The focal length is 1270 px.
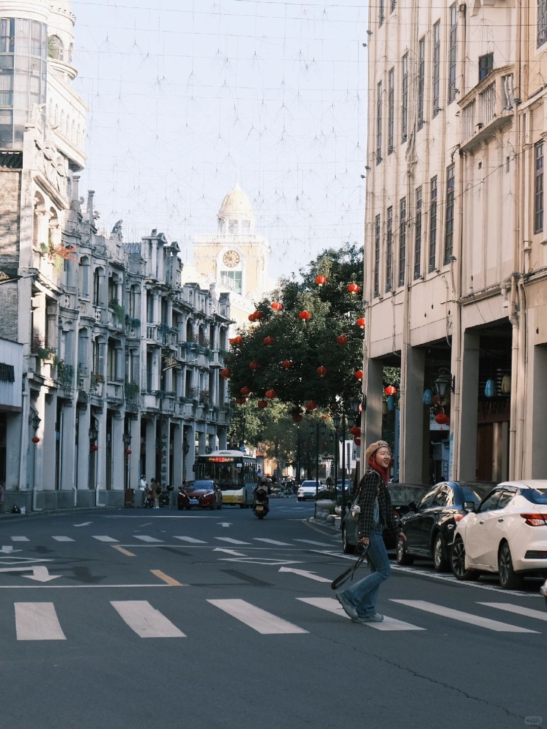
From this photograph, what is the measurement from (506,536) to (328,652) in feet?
24.4

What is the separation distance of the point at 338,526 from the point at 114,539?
1321 cm

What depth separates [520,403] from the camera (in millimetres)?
27734

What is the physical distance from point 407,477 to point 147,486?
4328 centimetres

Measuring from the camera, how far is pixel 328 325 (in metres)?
48.4

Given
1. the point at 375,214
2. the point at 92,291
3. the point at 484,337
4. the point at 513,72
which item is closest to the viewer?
the point at 513,72

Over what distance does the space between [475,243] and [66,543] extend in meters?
12.3

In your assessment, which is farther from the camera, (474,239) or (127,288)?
(127,288)

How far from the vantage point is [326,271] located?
49.7 metres

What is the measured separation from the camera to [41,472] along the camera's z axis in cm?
5950

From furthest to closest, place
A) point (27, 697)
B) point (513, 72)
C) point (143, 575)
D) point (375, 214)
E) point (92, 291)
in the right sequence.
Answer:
point (92, 291) → point (375, 214) → point (513, 72) → point (143, 575) → point (27, 697)

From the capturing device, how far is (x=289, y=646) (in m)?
11.2

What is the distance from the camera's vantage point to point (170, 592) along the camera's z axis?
16594mm

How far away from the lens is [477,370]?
1252 inches

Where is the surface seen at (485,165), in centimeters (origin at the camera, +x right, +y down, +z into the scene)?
(514, -483, 3067)

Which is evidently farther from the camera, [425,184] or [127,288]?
[127,288]

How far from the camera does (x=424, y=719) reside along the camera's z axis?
26.1ft

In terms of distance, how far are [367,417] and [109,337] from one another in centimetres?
3428

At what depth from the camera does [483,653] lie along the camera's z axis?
10.9 m

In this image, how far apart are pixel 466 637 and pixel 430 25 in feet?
86.8

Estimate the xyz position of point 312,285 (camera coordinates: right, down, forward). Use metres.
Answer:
(1.55, -3.17, 50.62)

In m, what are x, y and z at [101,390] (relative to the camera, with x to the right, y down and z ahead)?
(-9.82, 1.48, 72.06)

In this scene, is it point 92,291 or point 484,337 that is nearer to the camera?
point 484,337
